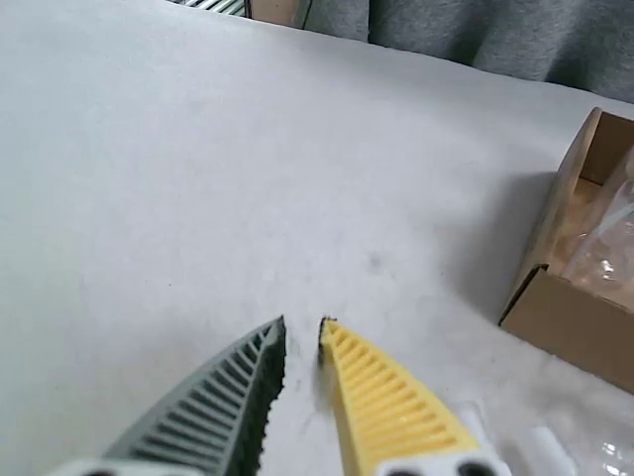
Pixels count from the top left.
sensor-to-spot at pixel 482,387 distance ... 20.4 centimeters
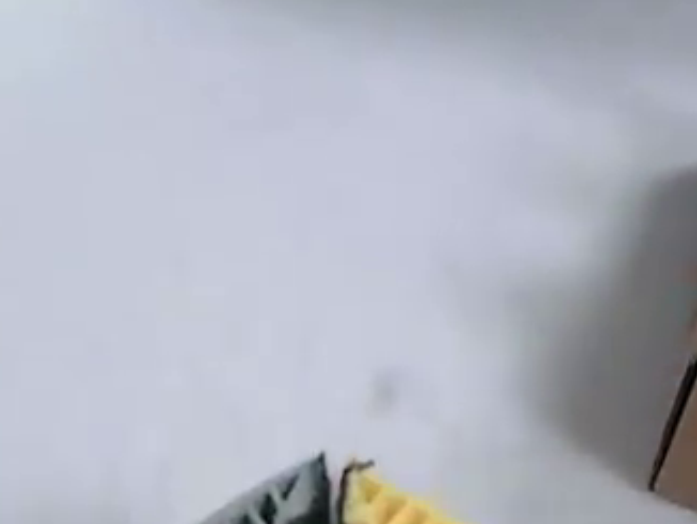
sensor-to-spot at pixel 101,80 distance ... 35.7 centimeters
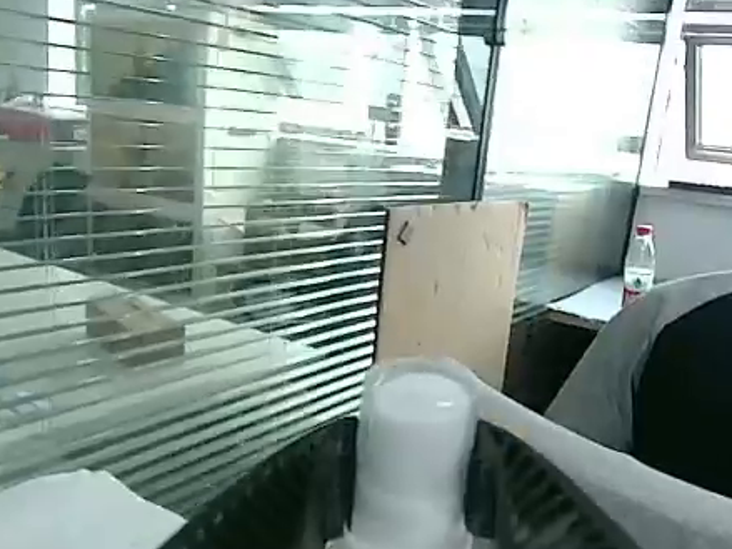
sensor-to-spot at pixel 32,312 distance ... 76.5 centimeters
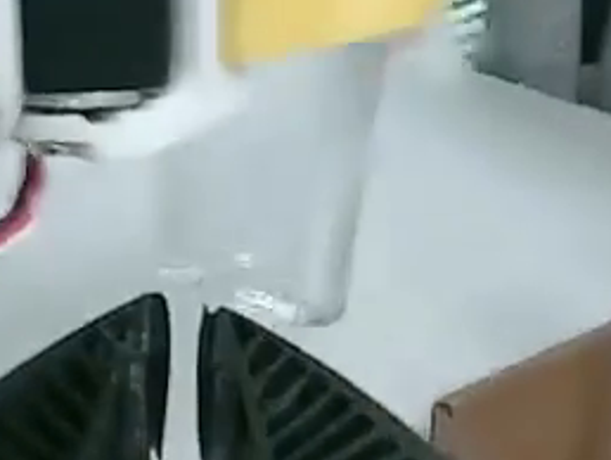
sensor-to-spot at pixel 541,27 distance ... 57.0 centimeters
